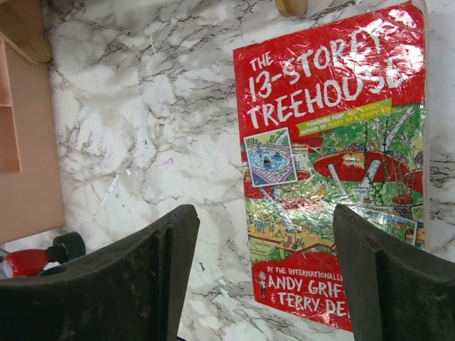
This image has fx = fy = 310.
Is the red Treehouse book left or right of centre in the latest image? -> right
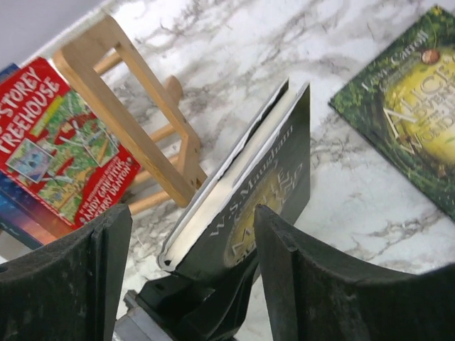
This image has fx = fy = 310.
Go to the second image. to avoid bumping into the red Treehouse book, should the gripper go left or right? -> right
